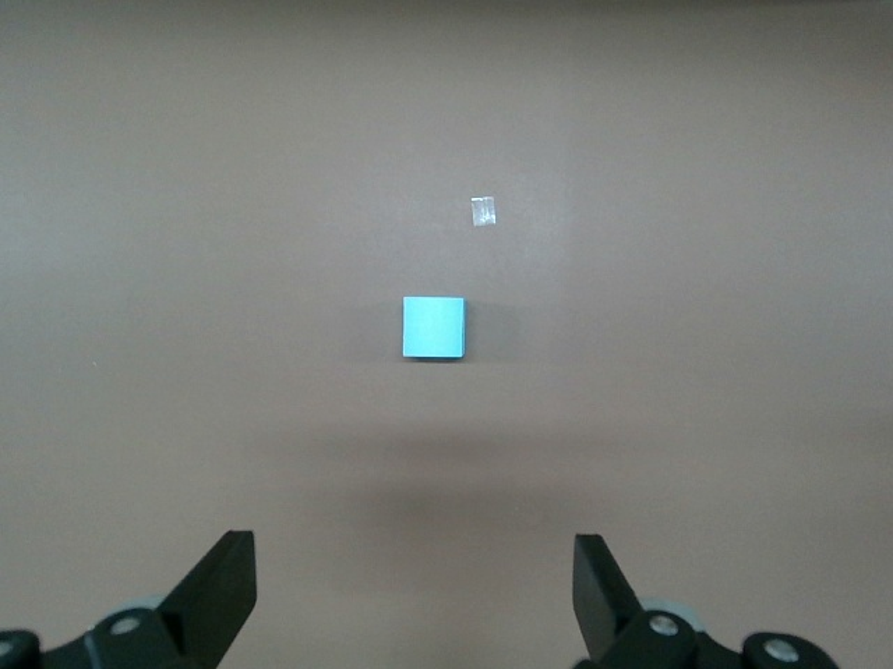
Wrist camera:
Pointing the TCP at the blue block means moving it in the image up.
Looking down the gripper's axis, the fingertips are behind the blue block by 37.8 cm.
